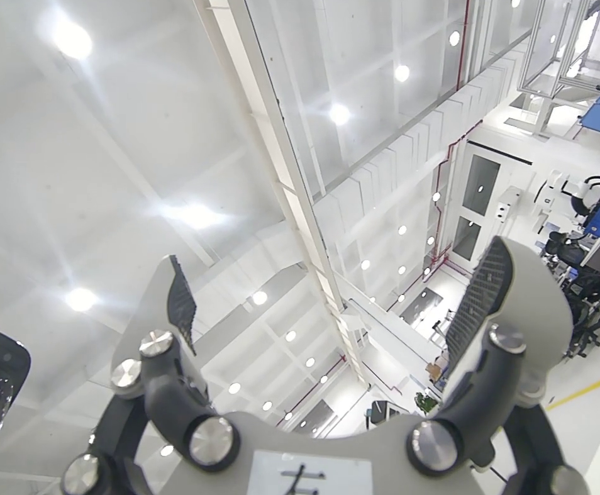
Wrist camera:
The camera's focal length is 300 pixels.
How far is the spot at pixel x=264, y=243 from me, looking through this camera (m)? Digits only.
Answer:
4.19
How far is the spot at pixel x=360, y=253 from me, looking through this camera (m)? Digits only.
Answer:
5.53
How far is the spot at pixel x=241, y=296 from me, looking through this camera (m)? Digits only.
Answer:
4.38
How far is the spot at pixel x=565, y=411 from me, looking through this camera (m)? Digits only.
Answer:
2.82
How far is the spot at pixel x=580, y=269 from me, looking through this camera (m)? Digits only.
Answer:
3.55
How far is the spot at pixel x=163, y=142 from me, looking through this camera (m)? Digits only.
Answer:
3.21
